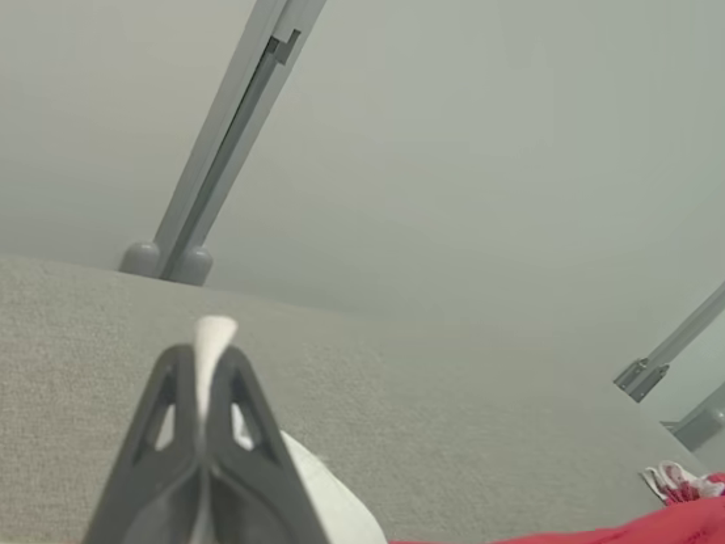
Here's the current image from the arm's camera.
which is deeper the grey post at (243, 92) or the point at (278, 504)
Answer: the grey post at (243, 92)
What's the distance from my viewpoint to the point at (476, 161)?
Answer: 87.8 cm
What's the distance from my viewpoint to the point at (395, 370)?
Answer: 47.9 cm
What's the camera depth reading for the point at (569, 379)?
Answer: 66.5 cm
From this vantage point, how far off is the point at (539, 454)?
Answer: 48.9 cm
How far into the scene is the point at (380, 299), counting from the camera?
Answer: 95.3 cm
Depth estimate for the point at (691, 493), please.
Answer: 51.0 cm
